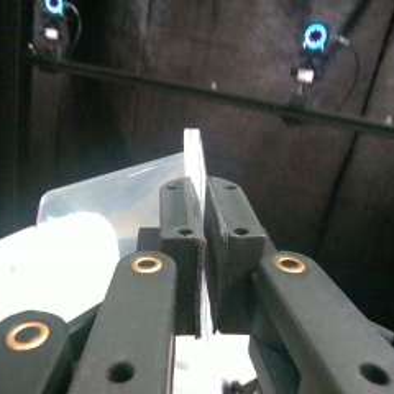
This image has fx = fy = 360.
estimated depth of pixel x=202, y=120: 122 cm.
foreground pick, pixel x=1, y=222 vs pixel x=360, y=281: Pixel x=360, y=281.
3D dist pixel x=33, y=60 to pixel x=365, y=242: 130 cm.
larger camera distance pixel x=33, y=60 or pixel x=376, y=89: Pixel x=33, y=60.
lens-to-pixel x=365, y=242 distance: 116 cm.
